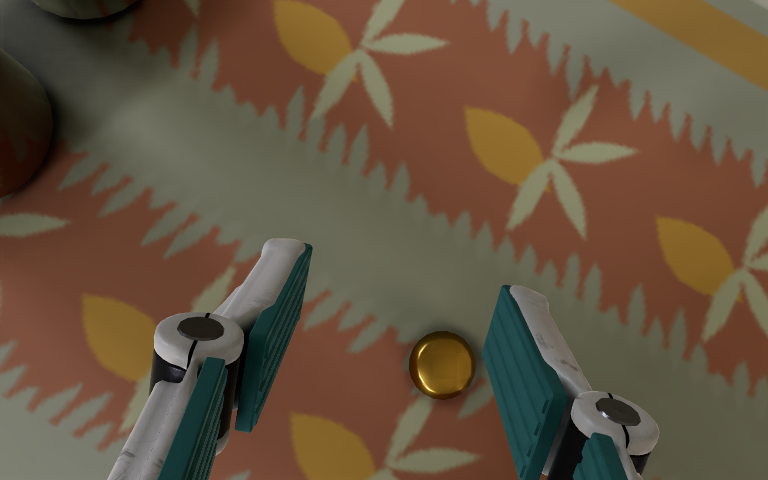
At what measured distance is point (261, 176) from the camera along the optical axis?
30.5 centimetres

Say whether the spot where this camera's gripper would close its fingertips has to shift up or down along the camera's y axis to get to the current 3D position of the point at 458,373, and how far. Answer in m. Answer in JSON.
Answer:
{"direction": "down", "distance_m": 0.038}

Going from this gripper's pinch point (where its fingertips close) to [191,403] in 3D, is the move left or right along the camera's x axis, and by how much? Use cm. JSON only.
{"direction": "left", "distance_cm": 3.5}

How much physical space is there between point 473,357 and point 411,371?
30 millimetres

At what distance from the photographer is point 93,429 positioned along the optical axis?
0.285 meters

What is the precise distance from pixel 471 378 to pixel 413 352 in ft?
0.097

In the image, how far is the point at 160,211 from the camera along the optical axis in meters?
0.299

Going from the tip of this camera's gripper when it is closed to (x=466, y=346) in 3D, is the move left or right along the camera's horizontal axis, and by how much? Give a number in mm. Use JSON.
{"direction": "right", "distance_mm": 35}

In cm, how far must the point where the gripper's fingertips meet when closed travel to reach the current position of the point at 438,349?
12.9

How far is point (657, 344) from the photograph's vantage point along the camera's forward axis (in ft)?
1.014

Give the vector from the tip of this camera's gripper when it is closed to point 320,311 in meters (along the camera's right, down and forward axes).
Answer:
(-0.034, 0.010, 0.128)

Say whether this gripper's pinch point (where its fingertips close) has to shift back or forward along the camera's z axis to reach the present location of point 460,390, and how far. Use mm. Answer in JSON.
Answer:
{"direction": "forward", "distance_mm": 124}

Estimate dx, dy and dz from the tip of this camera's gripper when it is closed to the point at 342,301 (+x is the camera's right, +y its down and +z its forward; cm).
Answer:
(-2.4, 0.5, 13.0)

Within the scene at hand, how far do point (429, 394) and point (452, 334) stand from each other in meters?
0.030

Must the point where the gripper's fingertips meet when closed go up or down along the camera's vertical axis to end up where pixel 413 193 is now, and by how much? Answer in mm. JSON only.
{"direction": "up", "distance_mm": 47}

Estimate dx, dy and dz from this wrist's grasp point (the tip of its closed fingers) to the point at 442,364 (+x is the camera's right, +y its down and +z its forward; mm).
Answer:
(23, 34, 123)

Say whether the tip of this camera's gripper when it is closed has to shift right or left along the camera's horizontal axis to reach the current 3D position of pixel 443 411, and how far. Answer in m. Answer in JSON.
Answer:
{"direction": "right", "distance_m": 0.024}

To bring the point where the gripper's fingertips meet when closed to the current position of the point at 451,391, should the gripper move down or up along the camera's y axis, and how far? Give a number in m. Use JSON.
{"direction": "down", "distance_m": 0.046}

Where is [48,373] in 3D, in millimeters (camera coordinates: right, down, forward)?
(-151, 60, 286)

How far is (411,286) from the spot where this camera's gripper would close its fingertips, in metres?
0.133
